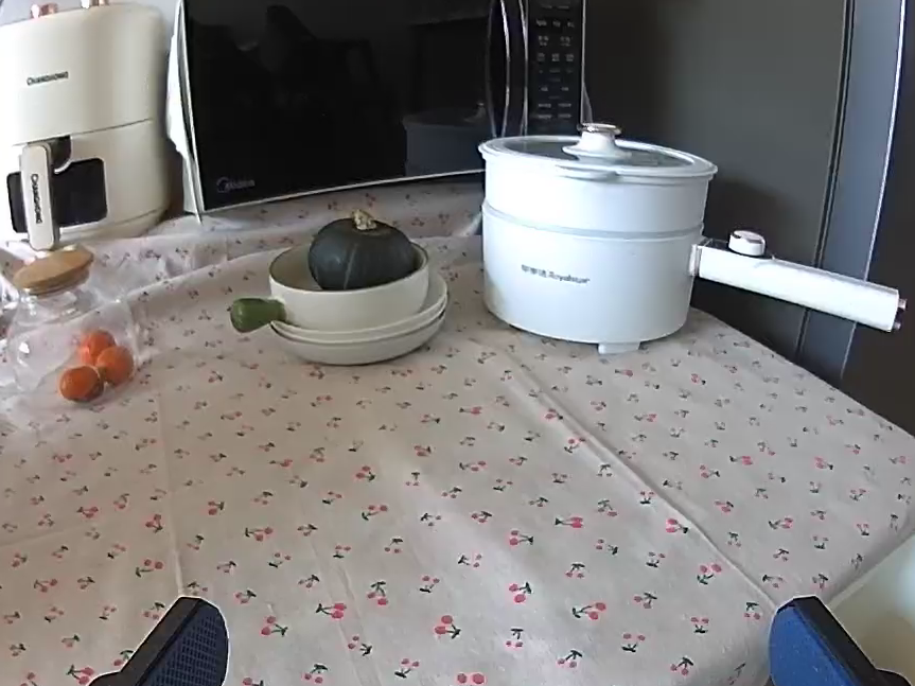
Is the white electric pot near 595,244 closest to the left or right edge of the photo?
right

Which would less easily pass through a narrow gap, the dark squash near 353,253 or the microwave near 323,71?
the microwave

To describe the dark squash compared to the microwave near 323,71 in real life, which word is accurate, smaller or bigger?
smaller

